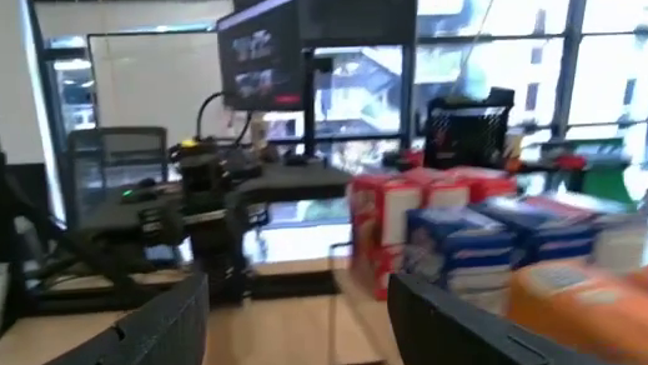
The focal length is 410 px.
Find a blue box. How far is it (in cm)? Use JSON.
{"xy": [458, 248], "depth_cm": 25.1}
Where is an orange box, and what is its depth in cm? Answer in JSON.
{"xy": [577, 305], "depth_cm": 20.1}
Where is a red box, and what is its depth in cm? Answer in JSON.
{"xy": [488, 181], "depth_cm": 40.8}
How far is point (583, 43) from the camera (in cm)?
352.3
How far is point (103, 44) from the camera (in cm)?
300.6
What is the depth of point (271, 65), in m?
1.197
